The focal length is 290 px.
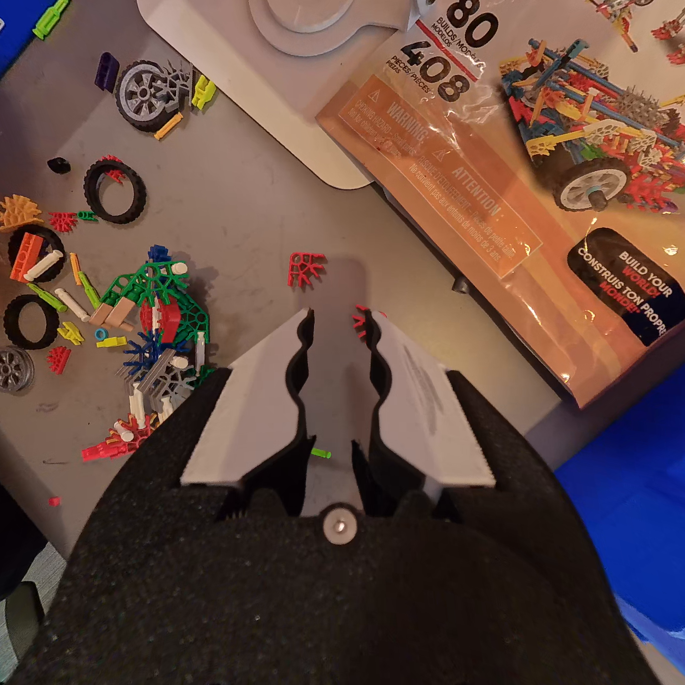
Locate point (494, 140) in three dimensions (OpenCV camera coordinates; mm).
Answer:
(91, -121, 171)

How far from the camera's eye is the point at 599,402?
0.603ft

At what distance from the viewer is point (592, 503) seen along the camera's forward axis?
0.485ft

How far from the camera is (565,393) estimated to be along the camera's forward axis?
186 mm

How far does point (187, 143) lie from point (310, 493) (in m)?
0.27

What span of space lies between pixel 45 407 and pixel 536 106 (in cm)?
42.1

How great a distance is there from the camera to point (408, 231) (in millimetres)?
194

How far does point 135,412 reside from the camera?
20.3 cm

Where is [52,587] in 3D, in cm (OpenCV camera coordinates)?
(-91.4, 77.4, 90.7)

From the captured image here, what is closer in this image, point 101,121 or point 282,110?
point 282,110

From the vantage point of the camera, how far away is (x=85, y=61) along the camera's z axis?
0.712ft

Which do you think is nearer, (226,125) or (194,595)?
(194,595)

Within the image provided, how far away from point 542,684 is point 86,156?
345 millimetres

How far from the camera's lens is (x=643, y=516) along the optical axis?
0.12 m

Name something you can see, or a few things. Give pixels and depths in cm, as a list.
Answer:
- instruction sheet (519, 185): 16.8 cm
- red fan-shaped connector (305, 267): 20.5 cm
- short green rod (321, 453): 20.5 cm

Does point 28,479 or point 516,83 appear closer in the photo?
point 516,83

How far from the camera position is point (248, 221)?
0.21m

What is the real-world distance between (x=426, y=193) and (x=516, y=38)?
0.11 meters
